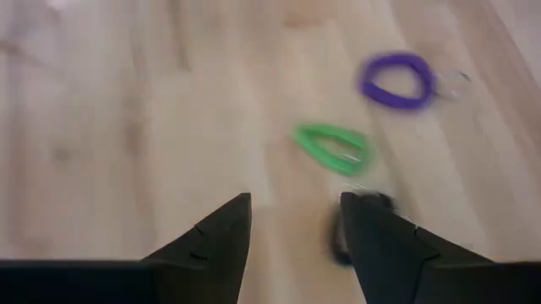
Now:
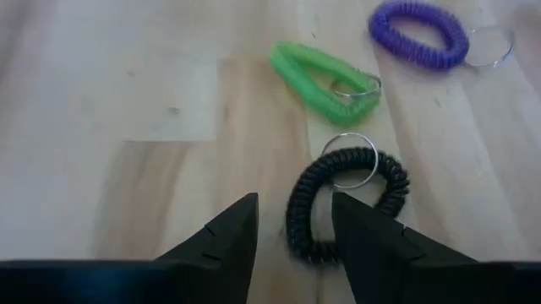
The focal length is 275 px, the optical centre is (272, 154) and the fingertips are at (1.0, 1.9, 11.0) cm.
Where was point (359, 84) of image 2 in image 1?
[359, 145]
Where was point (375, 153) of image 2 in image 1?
[379, 197]
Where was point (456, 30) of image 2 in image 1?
[426, 71]
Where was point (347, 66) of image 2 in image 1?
[347, 132]
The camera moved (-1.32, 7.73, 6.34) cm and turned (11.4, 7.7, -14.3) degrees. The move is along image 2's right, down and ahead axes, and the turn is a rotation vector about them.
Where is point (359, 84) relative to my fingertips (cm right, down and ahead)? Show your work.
Same point in image 1: (359, 145)
Lens distortion: small
Without the rotation = (359, 145) rotated by (-11.4, -7.7, 14.3) degrees = (314, 216)
Parallax in y = 216 - 84 = 132 px
Pixels from centre = 216 - 154 = 62 px
Depth = (focal length · move down - pixels from centre · move ahead) / parallax = (275 · 7.73 - 62 · 6.34) / 132 = (2125.75 - 393.08) / 132 = 1732.67 / 132 = 13.1 cm
Right of the camera = (x - centre x) · depth / focal length = (359 - 272) · 13.1 / 275 = 4.1 cm
Down from the camera = (y - centre y) · depth / focal length = (84 - 154) · 13.1 / 275 = -3.3 cm
From the fingertips = (right, down, depth) - fingertips = (4.1, -3.3, 13.1) - (1.0, 1.9, 11.0) = (3.1, -5.2, 2.1) cm
Between the fingers? no
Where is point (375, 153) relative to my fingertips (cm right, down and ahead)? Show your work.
Same point in image 1: (379, 197)
Lens distortion: small
Without the rotation = (379, 197) rotated by (-11.4, -7.7, 14.3) degrees = (323, 274)
Parallax in y = 274 - 153 = 121 px
Pixels from centre = 274 - 154 = 120 px
Depth = (focal length · move down - pixels from centre · move ahead) / parallax = (275 · 7.73 - 120 · 6.34) / 121 = (2125.75 - 760.8) / 121 = 1364.95 / 121 = 11.3 cm
Right of the camera = (x - centre x) · depth / focal length = (375 - 272) · 11.3 / 275 = 4.2 cm
Down from the camera = (y - centre y) · depth / focal length = (153 - 154) · 11.3 / 275 = 0.0 cm
From the fingertips = (right, down, depth) - fingertips = (4.2, 0.0, 11.3) - (1.0, 1.9, 11.0) = (3.2, -1.9, 0.3) cm
Between the fingers? maybe
